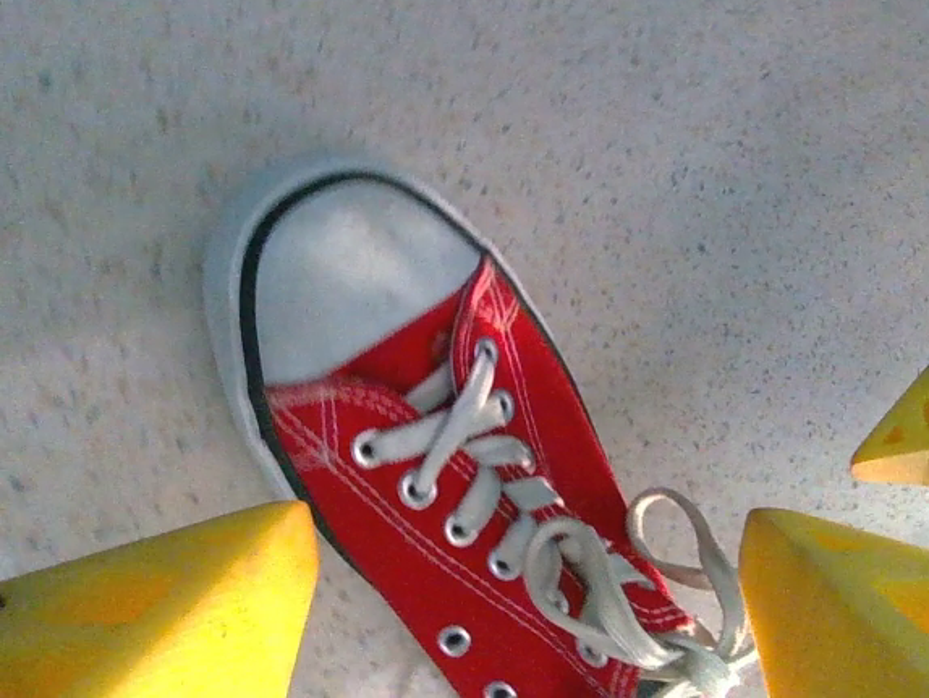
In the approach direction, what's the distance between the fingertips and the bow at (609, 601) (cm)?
3.4cm
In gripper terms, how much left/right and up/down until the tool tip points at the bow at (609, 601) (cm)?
2.0cm to the right and 5.6cm down
